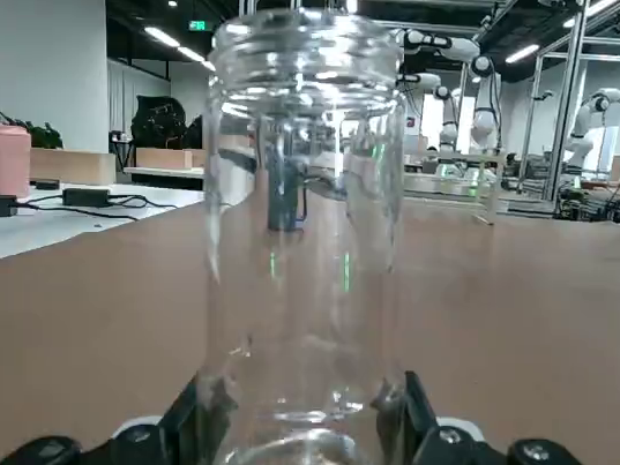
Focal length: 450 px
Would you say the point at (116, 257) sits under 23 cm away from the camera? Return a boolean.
false
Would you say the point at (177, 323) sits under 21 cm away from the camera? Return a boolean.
false
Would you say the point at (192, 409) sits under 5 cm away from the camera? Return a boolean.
false
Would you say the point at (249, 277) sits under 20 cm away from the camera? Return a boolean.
true
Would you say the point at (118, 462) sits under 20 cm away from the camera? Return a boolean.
true
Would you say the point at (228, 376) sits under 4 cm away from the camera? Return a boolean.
false
